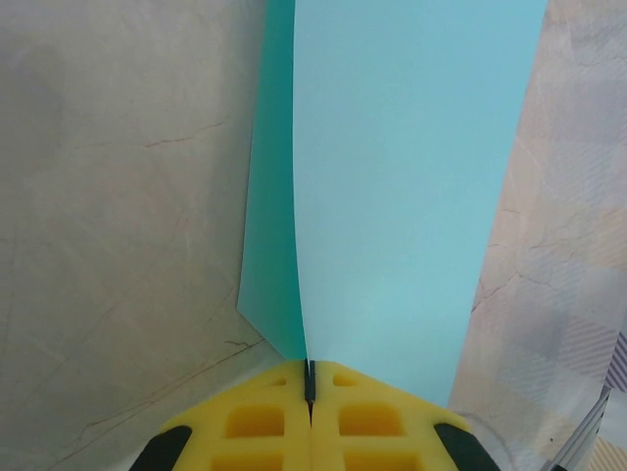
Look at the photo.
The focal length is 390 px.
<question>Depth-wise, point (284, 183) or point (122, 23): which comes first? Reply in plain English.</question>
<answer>point (122, 23)</answer>
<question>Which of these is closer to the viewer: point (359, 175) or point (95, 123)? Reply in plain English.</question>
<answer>Going with point (95, 123).</answer>
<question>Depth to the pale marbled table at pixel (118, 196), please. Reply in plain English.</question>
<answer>That's 69 mm.</answer>
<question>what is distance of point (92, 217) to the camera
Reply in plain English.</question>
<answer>It's roughly 67 mm from the lens.</answer>
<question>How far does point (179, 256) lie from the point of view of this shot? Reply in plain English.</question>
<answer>It's roughly 80 mm from the lens.</answer>
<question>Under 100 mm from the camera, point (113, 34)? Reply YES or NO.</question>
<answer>YES</answer>
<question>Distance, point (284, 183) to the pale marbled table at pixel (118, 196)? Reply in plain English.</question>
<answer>Best guess: 38 mm.</answer>
